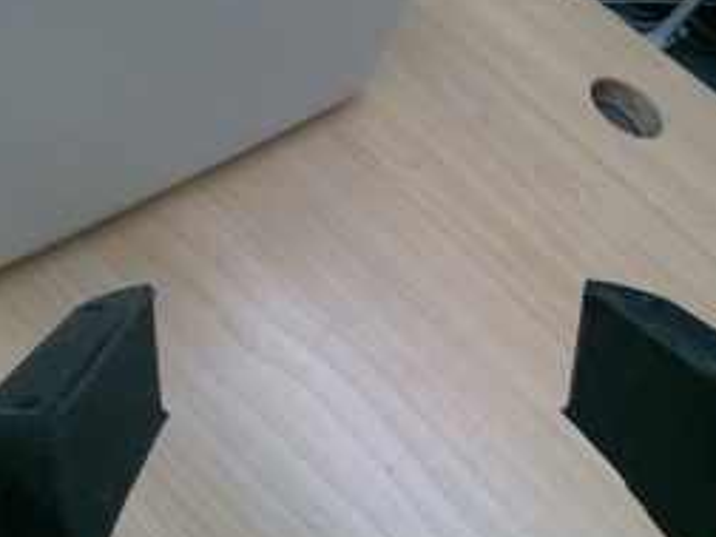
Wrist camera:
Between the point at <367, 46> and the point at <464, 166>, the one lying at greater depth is the point at <464, 166>.
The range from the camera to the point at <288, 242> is 0.25 m.
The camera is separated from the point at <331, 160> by 0.29 m.
